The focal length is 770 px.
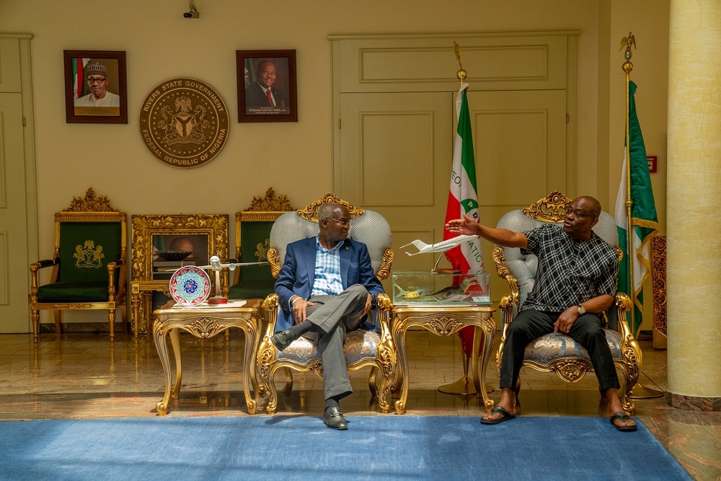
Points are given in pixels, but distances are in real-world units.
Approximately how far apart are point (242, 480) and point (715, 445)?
2202 millimetres

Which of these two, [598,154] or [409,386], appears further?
[598,154]

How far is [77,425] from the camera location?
4023mm

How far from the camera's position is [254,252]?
23.1 ft

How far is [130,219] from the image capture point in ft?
24.0

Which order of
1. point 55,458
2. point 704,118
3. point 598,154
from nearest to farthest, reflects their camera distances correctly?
point 55,458, point 704,118, point 598,154

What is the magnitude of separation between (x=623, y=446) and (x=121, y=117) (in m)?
5.40

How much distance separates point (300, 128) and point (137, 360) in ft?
8.65

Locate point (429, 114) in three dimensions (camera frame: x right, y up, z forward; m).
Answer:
(0.64, 1.17, 7.12)

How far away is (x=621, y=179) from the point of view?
504cm

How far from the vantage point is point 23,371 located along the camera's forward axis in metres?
5.47

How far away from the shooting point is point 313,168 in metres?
7.22

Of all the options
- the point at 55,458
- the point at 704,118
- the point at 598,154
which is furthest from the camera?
the point at 598,154

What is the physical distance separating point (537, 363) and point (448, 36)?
12.8 feet

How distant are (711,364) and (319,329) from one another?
2.16 m

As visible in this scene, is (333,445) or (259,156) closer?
(333,445)

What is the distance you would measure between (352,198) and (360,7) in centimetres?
176

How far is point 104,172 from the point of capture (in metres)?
7.26

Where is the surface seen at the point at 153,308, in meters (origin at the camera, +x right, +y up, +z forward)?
(-1.99, -0.65, 7.39)

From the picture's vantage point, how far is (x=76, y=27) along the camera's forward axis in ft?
23.5

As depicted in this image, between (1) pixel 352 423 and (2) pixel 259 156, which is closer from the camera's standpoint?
(1) pixel 352 423

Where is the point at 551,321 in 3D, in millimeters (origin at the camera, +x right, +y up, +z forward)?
(1036, -437, 4172)

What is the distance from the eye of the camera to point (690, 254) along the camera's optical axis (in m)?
4.25
